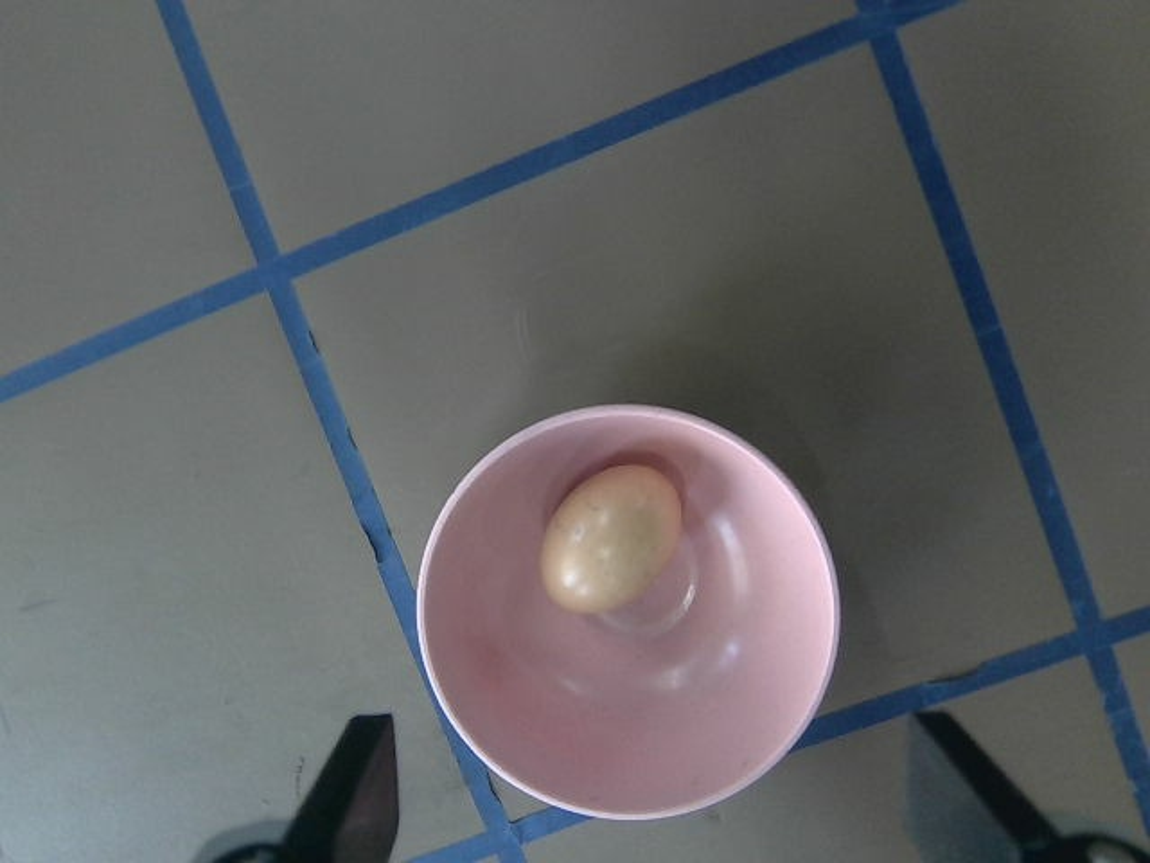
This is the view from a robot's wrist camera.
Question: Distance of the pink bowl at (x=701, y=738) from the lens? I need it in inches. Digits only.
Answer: 11.3

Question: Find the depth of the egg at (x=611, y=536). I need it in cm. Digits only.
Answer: 28.4

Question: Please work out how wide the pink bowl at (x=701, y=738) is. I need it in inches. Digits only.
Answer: 5.3

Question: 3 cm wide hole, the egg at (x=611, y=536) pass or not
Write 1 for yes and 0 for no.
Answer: 0

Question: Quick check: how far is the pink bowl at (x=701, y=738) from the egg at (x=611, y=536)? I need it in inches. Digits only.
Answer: 3.0

